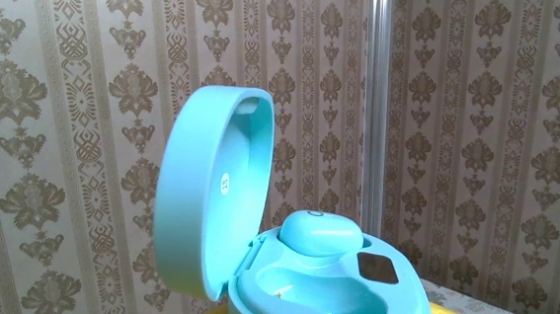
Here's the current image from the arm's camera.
> In the image, to move the lid to the mint-blue pebble-shaped plastic charging case near (290, 306), is the direction down or up?
Down.
> State whether the small pale-blue rounded plastic earbud lies to the right or left of the lid as seen in the image.
Right.
> Which way along the image's horizontal axis does the lid need to go to meet the mint-blue pebble-shaped plastic charging case near (290, 306)? Reply with left or right.
Right.
